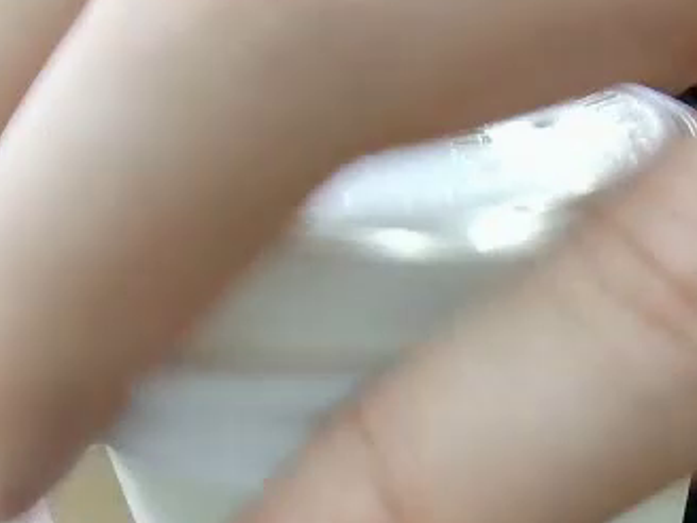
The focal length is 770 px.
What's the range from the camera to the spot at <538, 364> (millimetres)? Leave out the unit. 57
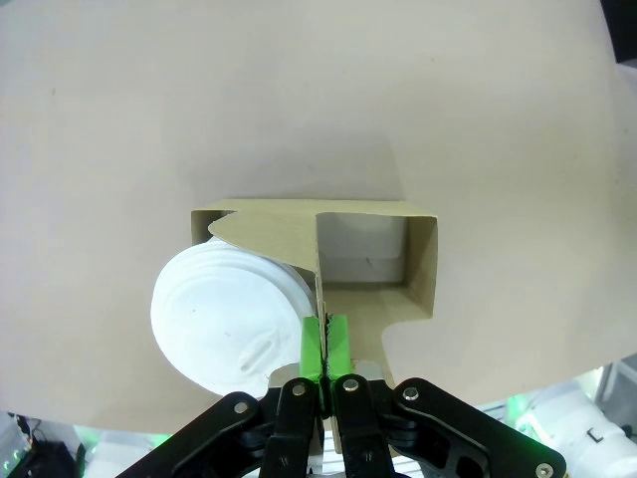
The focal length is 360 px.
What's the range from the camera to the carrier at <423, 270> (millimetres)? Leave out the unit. 322
